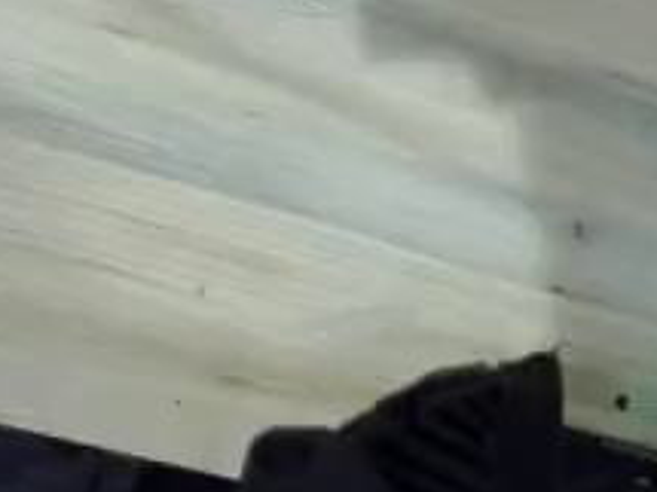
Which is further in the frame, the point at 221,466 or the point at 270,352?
the point at 221,466

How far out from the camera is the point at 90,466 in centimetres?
142.8

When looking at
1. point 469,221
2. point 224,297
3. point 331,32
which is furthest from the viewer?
point 224,297

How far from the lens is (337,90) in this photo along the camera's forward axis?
39.7cm

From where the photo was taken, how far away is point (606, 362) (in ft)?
1.44

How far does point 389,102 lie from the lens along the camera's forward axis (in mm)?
397

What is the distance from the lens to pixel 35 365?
473mm

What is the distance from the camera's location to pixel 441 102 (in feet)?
1.29

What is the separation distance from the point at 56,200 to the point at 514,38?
0.580ft

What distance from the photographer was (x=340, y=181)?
415 mm

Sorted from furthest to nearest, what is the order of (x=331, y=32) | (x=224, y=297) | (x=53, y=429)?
(x=53, y=429) > (x=224, y=297) > (x=331, y=32)

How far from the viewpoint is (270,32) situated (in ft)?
1.28

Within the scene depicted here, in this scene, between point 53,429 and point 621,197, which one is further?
point 53,429

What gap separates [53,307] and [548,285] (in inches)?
7.48

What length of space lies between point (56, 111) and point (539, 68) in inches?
6.61

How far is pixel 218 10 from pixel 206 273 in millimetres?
103

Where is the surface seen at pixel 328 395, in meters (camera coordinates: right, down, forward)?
(0.001, 0.061, 0.463)

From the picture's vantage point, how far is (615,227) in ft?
1.34

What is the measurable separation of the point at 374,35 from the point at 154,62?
0.248 feet

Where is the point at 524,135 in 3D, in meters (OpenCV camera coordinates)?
(0.070, -0.040, 0.395)

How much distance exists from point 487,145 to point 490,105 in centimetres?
1.5

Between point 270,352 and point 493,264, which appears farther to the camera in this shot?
point 270,352

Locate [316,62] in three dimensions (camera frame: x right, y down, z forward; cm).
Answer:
(-0.3, -6.3, 39.4)
